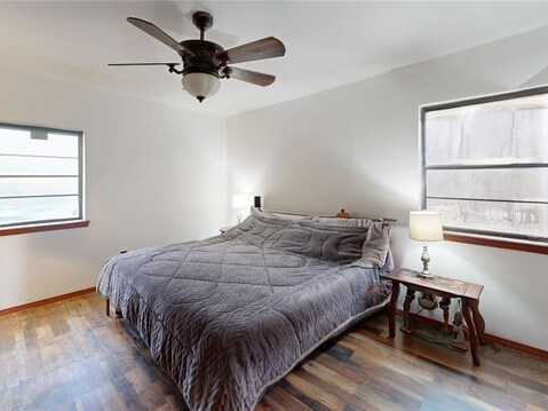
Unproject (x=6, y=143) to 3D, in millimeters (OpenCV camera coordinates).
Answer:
(-2769, -639, 2590)

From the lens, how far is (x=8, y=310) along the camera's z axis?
8.37 ft

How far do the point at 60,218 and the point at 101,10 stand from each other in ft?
7.65

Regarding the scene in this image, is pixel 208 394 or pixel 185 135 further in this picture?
pixel 185 135

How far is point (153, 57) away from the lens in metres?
2.40

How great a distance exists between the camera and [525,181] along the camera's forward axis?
8.06 feet

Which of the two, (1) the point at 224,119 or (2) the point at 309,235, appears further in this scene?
(1) the point at 224,119

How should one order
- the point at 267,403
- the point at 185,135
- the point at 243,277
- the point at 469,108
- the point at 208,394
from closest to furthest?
the point at 208,394 → the point at 267,403 → the point at 243,277 → the point at 469,108 → the point at 185,135

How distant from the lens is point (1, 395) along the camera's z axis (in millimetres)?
1559

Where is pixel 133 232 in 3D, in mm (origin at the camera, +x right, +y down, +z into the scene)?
(-1903, 368, 3547)

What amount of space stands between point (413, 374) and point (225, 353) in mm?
1441

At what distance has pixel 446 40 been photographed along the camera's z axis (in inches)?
94.5

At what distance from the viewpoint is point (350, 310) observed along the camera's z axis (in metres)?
2.23

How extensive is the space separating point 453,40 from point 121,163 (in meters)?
3.63

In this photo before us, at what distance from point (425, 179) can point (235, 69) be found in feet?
6.90

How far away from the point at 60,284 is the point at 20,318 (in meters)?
0.49

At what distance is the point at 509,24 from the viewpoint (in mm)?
2223

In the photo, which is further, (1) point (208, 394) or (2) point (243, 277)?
(2) point (243, 277)

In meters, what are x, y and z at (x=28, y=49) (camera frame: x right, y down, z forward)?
(-2.11, -1.33, 2.16)

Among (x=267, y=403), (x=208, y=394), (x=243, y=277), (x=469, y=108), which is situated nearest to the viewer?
(x=208, y=394)

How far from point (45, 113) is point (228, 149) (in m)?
2.58

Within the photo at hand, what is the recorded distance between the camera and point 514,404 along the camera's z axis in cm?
181

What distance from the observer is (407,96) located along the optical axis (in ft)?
9.43
